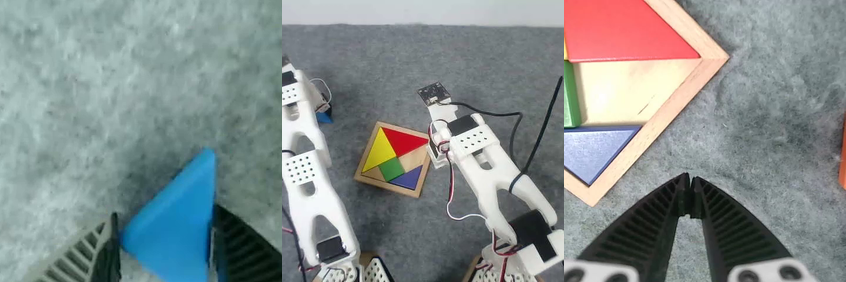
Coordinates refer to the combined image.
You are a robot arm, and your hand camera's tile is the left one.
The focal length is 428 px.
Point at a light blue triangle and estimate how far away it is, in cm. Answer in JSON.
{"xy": [178, 226], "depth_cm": 11.4}
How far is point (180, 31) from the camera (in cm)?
10.2
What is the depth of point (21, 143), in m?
0.110
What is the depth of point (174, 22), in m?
0.102
